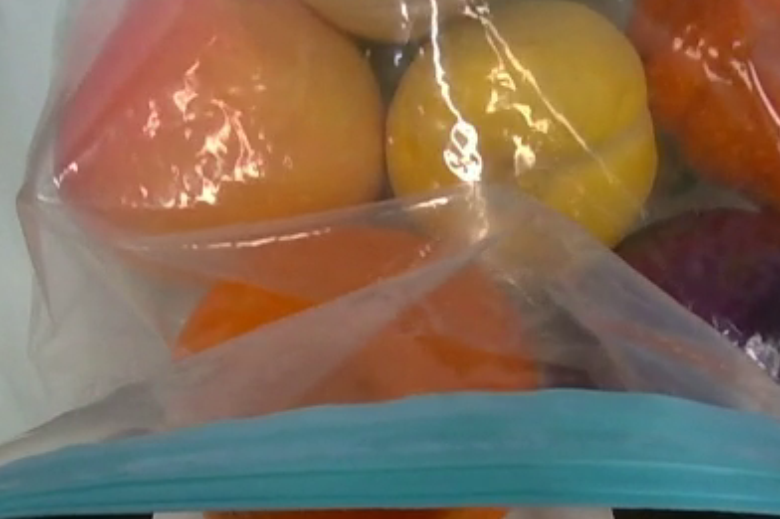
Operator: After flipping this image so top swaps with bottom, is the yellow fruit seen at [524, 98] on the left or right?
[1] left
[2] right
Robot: 2
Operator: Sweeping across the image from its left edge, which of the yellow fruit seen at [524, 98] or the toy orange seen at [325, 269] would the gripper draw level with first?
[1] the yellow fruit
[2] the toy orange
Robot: 2
